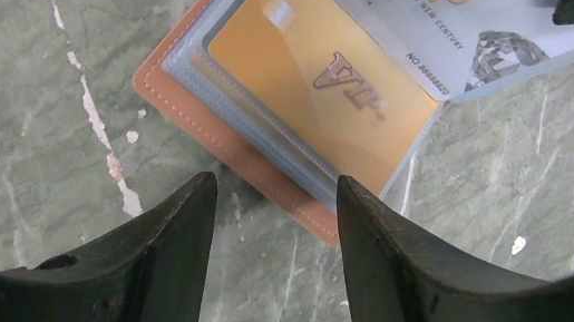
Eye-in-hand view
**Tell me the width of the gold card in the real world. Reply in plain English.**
It's about 44mm across.

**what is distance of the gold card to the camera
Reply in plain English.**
Approximately 145mm.

